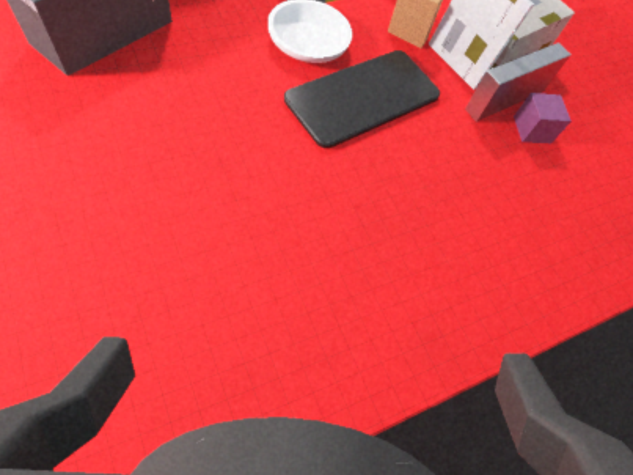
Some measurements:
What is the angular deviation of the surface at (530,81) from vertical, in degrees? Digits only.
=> 1
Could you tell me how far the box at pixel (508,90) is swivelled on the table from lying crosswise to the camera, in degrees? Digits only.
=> 32
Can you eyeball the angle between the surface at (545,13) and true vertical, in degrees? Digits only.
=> 90
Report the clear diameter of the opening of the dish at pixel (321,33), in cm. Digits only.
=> 7.9
